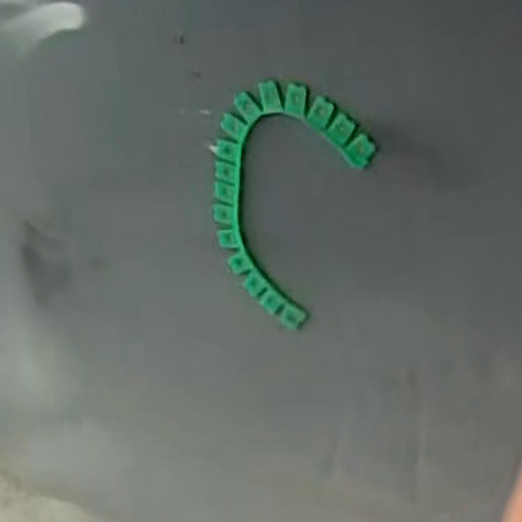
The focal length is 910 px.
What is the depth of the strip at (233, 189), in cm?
133.3
